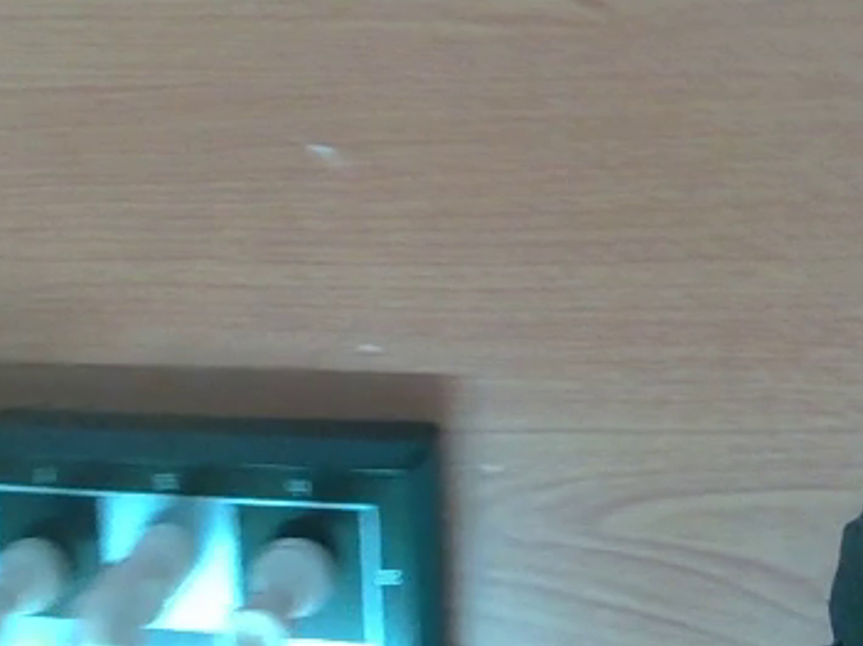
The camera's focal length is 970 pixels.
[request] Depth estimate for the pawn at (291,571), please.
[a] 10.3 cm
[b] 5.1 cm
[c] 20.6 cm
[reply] c
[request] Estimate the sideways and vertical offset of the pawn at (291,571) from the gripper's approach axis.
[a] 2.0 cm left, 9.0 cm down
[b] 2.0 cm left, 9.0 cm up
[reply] a
